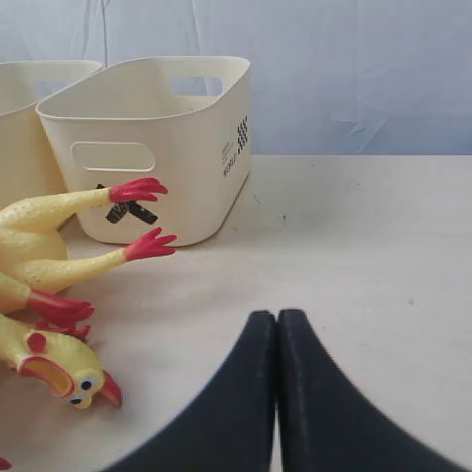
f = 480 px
> Sharing only one half of the picture, right or left, which half would mostly show the feet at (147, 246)?
A) right
B) left
B
> Would a small leftward shift of the gripper, as seen by the wrist camera, take it away from or toward the feet?
A) toward
B) away from
A
